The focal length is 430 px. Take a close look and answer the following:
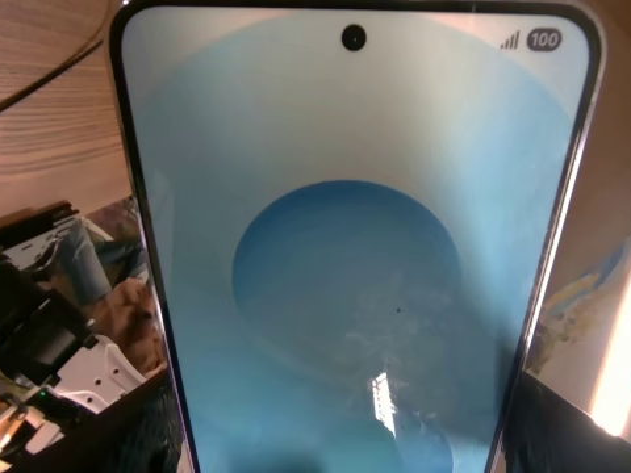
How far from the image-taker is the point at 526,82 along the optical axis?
0.06 meters

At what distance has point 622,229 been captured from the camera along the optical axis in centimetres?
80.6

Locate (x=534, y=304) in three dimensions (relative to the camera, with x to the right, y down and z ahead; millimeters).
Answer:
(40, 12, 75)

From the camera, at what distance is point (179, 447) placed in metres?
0.09

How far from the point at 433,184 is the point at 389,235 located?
0.038 feet

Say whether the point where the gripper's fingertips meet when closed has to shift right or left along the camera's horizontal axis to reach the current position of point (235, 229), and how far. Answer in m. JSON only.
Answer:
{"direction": "left", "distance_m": 0.020}

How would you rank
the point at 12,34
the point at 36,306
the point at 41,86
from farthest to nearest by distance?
the point at 36,306, the point at 41,86, the point at 12,34

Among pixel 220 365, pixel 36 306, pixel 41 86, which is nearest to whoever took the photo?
pixel 220 365

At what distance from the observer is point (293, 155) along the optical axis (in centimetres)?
7.1

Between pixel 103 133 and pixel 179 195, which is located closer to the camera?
pixel 179 195

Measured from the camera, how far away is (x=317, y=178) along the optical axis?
71 mm

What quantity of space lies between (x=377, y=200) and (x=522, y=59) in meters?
0.03

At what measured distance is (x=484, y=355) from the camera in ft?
0.26

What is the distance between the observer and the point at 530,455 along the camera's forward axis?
0.07 metres

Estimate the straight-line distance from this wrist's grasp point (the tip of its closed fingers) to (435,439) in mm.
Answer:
23

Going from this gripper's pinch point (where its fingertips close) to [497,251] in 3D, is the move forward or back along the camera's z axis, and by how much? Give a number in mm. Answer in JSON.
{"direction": "back", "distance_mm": 23}

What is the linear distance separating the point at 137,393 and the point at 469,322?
0.06 m

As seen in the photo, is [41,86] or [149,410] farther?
[41,86]

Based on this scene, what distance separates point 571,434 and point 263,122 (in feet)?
0.22

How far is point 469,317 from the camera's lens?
78mm

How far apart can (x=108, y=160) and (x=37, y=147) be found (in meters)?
0.15

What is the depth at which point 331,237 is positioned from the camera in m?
0.07

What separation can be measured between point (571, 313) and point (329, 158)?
9.945ft

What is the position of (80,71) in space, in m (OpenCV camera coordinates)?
(-0.210, -0.148, 0.397)

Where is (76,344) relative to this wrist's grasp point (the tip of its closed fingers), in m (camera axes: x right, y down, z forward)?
(-0.251, 0.078, 0.359)

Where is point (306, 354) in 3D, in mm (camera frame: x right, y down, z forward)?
(-2, 23, 85)

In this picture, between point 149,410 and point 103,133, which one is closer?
point 149,410
